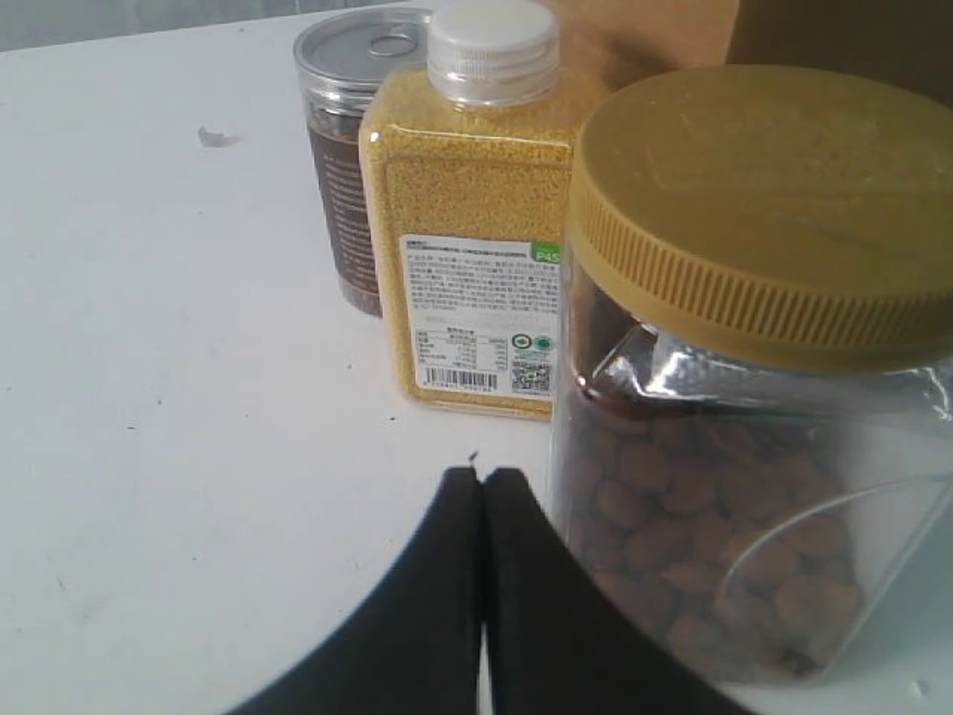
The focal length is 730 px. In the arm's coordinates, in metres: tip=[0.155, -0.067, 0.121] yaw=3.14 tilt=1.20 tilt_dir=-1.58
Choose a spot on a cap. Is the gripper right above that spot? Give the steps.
Cap: at (495, 48)
Spot straight below the gripper: below the picture
Offset right in the picture: about 0.005 m
Offset up in the picture: about 0.138 m
Picture right, in the arm's axes = (cos(yaw), sin(yaw)) = (cos(3.14), sin(3.14)) = (-1.000, 0.002)
Picture up, in the arm's axes = (-sin(yaw), cos(yaw)) = (-0.002, -1.000)
Move = offset right * picture right + offset up * picture up = 0.005 * (-1.000, 0.002) + 0.138 * (-0.002, -1.000) = (-0.005, -0.138) m
Target = tip + move = (0.155, -0.067) + (-0.005, -0.138) = (0.150, -0.205) m
Length of the move = sqrt((-0.005)^2 + (-0.138)^2) = 0.138 m
Lined up (within 0.02 m)? 0.138 >= 0.02, so no
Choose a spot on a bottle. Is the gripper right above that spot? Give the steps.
Bottle: at (468, 137)
Spot straight below the gripper: below the picture
Offset right in the picture: about -0.003 m
Offset up in the picture: about 0.132 m
Picture right, in the arm's axes = (cos(yaw), sin(yaw)) = (cos(3.14), sin(3.14)) = (-1.000, 0.002)
Picture up, in the arm's axes = (-sin(yaw), cos(yaw)) = (-0.002, -1.000)
Move = offset right * picture right + offset up * picture up = -0.003 * (-1.000, 0.002) + 0.132 * (-0.002, -1.000) = (0.003, -0.132) m
Target = tip + move = (0.155, -0.067) + (0.003, -0.132) = (0.158, -0.199) m
Length of the move = sqrt(0.003^2 + (-0.132)^2) = 0.132 m
Lined up (within 0.02 m)? 0.132 >= 0.02, so no
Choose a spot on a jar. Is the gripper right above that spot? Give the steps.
Jar: at (752, 453)
Spot straight below the gripper: below the picture
Offset right in the picture: about 0.057 m
Offset up in the picture: about 0.029 m
Picture right, in the arm's axes = (cos(yaw), sin(yaw)) = (cos(3.14), sin(3.14)) = (-1.000, 0.002)
Picture up, in the arm's axes = (-sin(yaw), cos(yaw)) = (-0.002, -1.000)
Move = offset right * picture right + offset up * picture up = 0.057 * (-1.000, 0.002) + 0.029 * (-0.002, -1.000) = (-0.057, -0.029) m
Target = tip + move = (0.155, -0.067) + (-0.057, -0.029) = (0.098, -0.096) m
Length of the move = sqrt((-0.057)^2 + (-0.029)^2) = 0.064 m
Lined up (within 0.02 m)? 0.064 >= 0.02, so no
